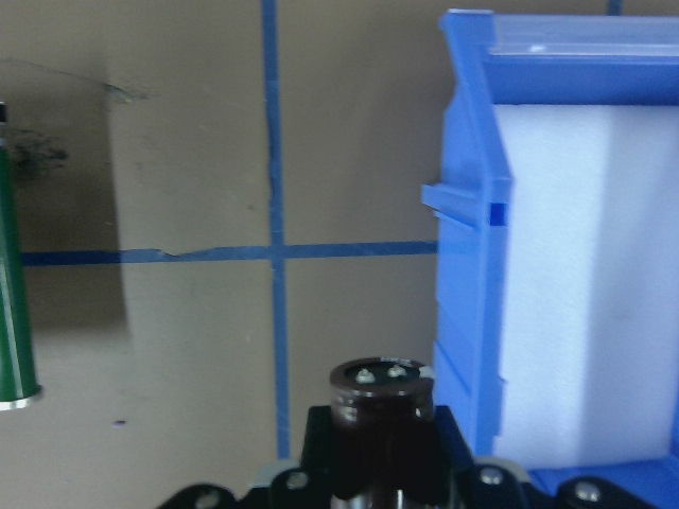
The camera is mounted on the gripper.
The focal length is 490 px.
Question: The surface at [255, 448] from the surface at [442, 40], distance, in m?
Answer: 0.330 metres.

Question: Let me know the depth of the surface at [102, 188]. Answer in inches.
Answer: 13.3 inches.

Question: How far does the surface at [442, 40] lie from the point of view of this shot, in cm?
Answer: 33.0 centimetres.

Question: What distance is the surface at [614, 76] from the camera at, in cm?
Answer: 29.6 centimetres.

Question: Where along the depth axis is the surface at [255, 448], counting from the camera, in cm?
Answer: 38.3 centimetres.

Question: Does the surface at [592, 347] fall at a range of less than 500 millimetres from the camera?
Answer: Yes.

